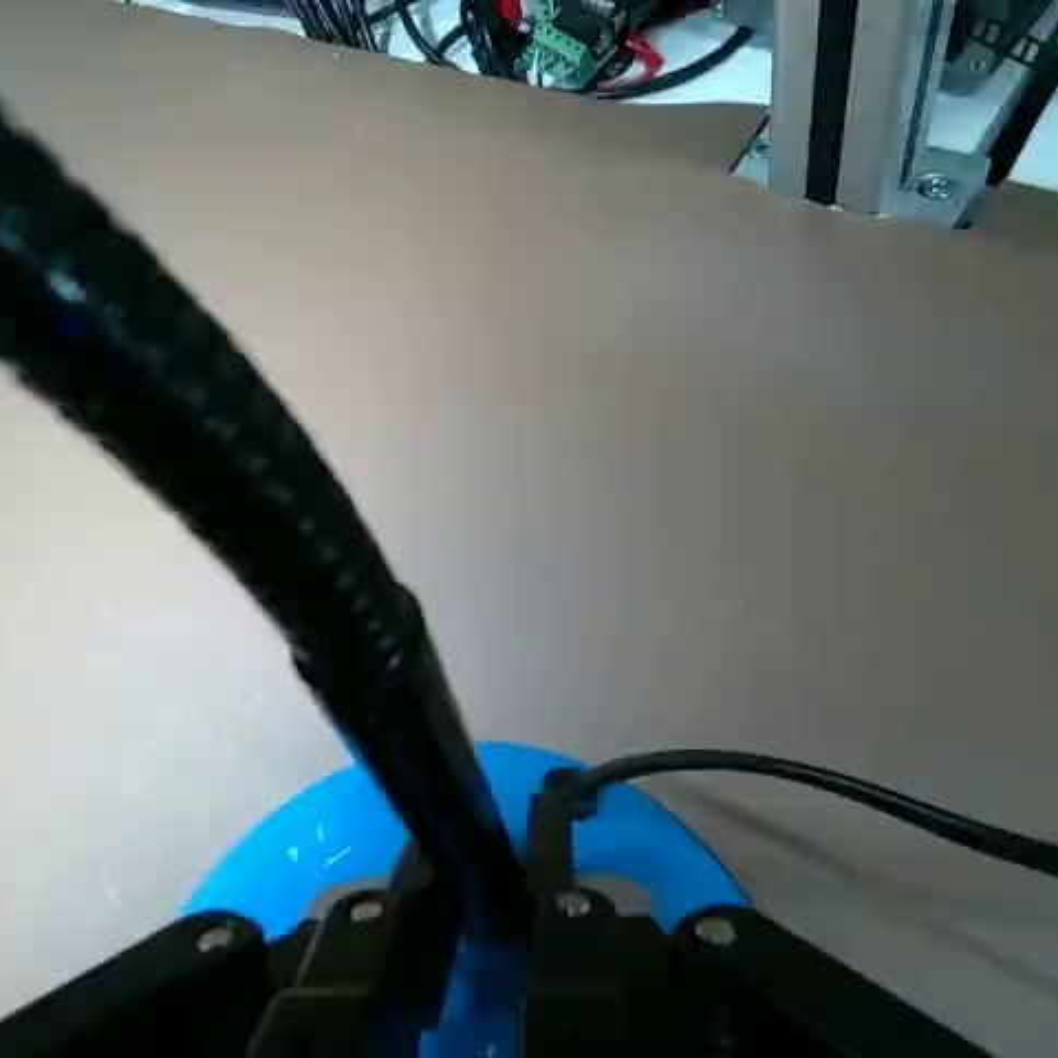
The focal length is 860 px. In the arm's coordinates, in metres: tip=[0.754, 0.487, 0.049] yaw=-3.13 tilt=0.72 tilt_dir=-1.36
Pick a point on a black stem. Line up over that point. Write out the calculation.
Black stem: pixel (234, 417)
Going straight down, the gripper lands at: (500, 831)
Offset right in the image ≈ 0.010 m (measured parallel to the ground, though from here the point appears left of the landing spot)
Offset up in the image ≈ -0.005 m (measured parallel to the ground, though from here the point appears above the landing spot)
Image right, in the arm's axes = (cos(yaw), sin(yaw)) = (cos(-3.13), sin(-3.13)) = (-1.000, -0.012)
Image up, in the arm's axes = (-sin(yaw), cos(yaw)) = (0.012, -1.000)
Move = offset right · image right + offset up · image up = 0.010 · (-1.000, -0.012) + (-0.005) · (0.012, -1.000) = (-0.010, 0.005) m
Goal = tip + move = (0.754, 0.487) + (-0.010, 0.005) = (0.744, 0.492) m
Length of the move = √((-0.010)² + 0.005²) = 0.011 m
Already lined up (within 0.02 m)? 0.011 < 0.02, so yes
